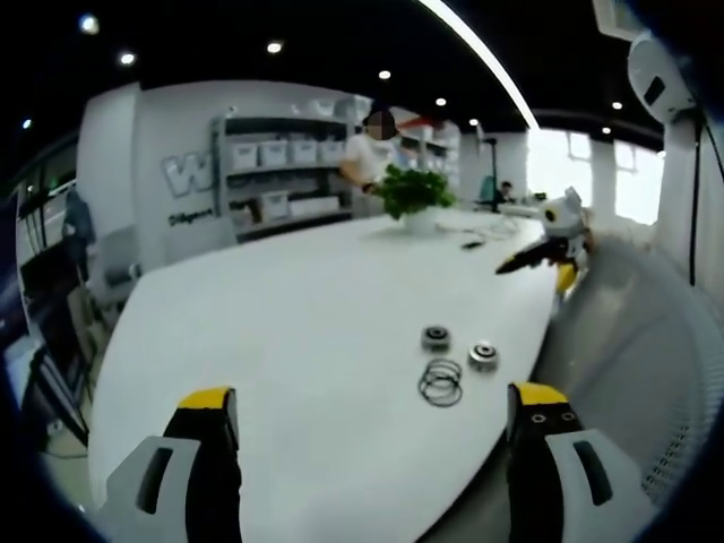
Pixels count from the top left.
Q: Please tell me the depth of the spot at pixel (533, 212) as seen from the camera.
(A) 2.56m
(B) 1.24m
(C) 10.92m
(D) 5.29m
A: A
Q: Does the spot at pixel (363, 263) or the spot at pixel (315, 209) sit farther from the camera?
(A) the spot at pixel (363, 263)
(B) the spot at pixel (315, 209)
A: B
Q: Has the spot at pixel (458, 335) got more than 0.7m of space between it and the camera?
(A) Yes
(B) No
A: B
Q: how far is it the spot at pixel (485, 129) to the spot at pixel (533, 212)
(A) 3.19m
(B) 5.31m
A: A
